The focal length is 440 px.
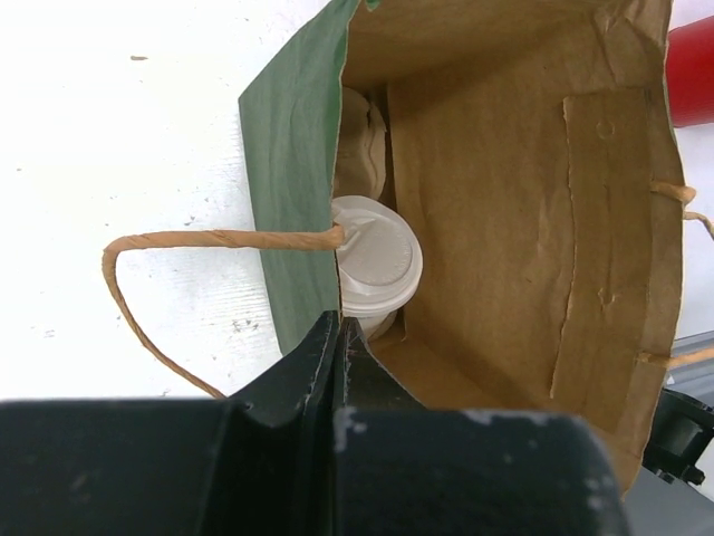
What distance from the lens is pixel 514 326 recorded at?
26.0 centimetres

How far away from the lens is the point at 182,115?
13.90 inches

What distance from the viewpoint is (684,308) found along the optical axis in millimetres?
553

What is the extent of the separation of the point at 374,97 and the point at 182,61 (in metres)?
0.156

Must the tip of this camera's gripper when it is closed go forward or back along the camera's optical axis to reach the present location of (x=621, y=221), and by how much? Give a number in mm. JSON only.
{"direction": "forward", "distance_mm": 45}

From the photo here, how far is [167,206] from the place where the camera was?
363 millimetres

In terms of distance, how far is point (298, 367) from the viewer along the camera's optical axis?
9.6 centimetres

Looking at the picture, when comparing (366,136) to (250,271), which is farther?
(250,271)

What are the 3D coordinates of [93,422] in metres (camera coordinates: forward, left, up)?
(0.033, 0.020, -0.011)

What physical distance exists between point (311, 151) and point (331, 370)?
0.320ft

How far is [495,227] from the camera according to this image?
0.871ft

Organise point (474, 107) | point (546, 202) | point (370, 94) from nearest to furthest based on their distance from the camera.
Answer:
1. point (546, 202)
2. point (474, 107)
3. point (370, 94)

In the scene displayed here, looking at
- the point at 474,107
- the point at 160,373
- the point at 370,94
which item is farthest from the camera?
the point at 160,373

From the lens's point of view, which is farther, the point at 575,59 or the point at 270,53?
the point at 270,53

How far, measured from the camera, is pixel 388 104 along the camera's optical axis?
0.331 m

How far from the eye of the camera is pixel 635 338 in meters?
0.194

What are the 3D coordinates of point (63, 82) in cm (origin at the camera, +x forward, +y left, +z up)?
(32.6, 21.9, 14.4)

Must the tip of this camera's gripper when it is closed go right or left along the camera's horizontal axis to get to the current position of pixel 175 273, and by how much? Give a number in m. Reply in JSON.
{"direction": "left", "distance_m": 0.148}

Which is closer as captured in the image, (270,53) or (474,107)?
(474,107)

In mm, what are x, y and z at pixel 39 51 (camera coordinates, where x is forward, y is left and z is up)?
(319, 232, 162)

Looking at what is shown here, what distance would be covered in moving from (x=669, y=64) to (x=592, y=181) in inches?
14.61

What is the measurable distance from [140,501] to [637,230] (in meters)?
0.213

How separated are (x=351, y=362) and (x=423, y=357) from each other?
0.810ft

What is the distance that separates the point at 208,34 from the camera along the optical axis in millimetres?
347

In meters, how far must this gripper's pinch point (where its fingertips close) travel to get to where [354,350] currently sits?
0.042

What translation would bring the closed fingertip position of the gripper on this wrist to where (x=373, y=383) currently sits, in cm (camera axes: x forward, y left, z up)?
(-6.2, -0.9, -0.5)

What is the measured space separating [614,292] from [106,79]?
1.223 feet
